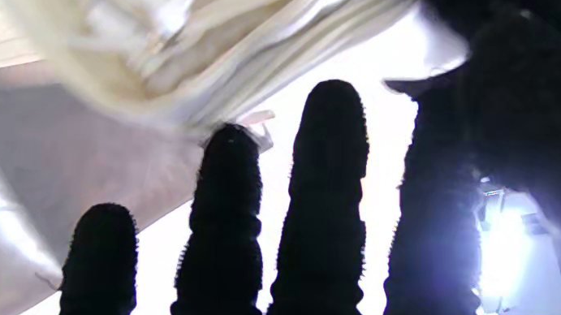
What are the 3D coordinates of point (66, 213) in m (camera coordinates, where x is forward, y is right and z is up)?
(0.446, -0.218, -0.058)

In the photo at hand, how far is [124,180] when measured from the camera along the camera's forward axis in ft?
1.706

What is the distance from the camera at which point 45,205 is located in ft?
1.426

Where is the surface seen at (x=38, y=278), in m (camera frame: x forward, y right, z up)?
(0.400, -0.222, -0.111)

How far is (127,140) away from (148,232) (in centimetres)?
11.8

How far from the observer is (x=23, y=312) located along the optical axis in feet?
1.241

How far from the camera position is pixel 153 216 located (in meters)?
0.530

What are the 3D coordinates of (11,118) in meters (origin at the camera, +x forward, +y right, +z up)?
(0.447, -0.274, 0.040)

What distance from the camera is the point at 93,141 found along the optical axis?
20.02 inches

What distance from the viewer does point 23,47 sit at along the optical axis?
37.9 centimetres

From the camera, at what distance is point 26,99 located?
18.36 inches

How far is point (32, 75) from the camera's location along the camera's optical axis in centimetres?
45.4

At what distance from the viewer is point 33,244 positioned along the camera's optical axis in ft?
1.341
